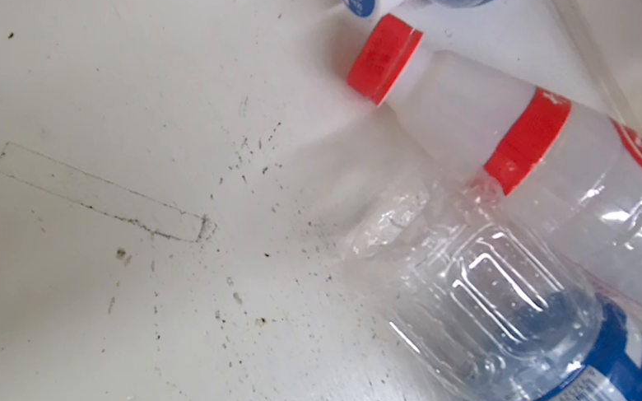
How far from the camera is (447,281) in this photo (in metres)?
0.187

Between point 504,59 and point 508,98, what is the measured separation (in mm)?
55

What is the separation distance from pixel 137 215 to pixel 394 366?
12.2cm

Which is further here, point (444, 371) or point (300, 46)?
point (300, 46)

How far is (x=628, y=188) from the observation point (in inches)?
8.46

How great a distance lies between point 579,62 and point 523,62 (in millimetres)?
25

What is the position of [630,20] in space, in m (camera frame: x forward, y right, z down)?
(0.269, 0.127, -0.070)

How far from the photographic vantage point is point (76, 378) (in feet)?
0.648

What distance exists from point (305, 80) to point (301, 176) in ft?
0.125

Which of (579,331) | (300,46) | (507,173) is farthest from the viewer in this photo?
(300,46)

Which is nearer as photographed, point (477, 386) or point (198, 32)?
point (477, 386)

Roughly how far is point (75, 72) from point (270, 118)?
0.081m

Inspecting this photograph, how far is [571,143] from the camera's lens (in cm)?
21.6

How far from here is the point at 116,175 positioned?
0.691 ft

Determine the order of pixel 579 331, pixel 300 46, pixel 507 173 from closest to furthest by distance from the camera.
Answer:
pixel 579 331, pixel 507 173, pixel 300 46

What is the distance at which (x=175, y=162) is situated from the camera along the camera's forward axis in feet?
0.716

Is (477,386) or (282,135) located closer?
(477,386)

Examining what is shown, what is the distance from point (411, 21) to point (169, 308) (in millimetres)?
154

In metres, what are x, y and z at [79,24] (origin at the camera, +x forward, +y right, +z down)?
(0.212, -0.098, -0.066)

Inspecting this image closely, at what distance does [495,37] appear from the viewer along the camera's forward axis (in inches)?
10.48

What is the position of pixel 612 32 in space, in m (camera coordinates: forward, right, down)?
(0.271, 0.122, -0.066)

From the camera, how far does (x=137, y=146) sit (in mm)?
214

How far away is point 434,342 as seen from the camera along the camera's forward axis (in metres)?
0.202
